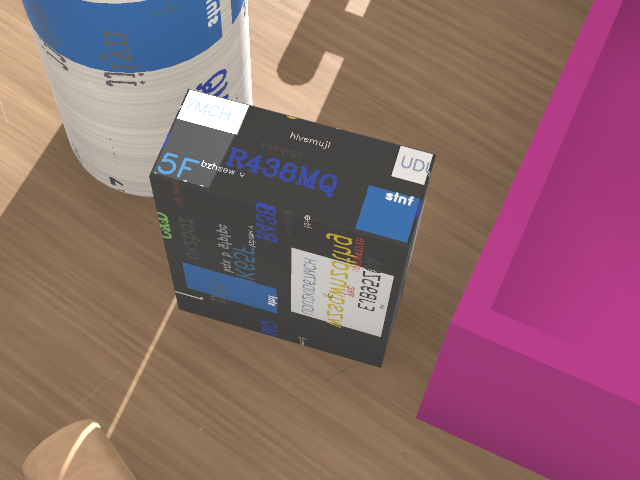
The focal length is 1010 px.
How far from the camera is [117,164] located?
33.2cm

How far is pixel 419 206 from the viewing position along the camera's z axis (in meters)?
0.256

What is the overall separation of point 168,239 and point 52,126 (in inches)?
4.02

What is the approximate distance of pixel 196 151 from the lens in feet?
0.858

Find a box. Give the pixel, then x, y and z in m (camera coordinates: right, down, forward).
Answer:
(288,224), at (-0.008, -0.004, 0.259)

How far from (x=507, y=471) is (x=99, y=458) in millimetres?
123

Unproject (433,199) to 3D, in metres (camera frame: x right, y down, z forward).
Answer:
(0.040, -0.014, 0.355)

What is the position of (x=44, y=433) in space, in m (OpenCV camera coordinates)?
(-0.085, 0.060, 0.311)

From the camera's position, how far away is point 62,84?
305mm

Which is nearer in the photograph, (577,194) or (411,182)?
(411,182)

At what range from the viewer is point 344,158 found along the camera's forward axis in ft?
0.859

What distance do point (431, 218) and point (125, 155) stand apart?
0.350 feet

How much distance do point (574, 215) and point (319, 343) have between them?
10.2 centimetres

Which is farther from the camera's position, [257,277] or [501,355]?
[257,277]

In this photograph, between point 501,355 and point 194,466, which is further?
point 194,466

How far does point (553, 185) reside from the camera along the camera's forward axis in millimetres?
356

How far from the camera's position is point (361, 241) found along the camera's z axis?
0.838 ft

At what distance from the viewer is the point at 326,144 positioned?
26.4 cm
